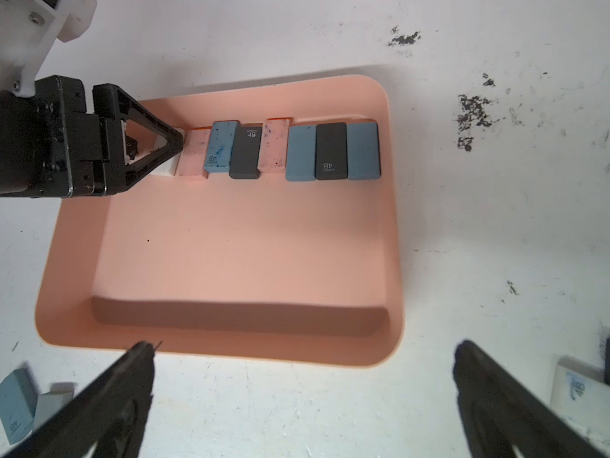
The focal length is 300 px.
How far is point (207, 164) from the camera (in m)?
0.27
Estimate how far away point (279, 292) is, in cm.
23.6
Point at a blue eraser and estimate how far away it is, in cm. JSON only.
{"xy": [218, 158], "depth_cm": 26.7}
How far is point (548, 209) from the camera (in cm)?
21.5
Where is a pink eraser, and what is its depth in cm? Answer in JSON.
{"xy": [275, 130], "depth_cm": 26.7}
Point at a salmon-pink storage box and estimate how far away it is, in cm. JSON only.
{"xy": [221, 265], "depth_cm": 25.1}
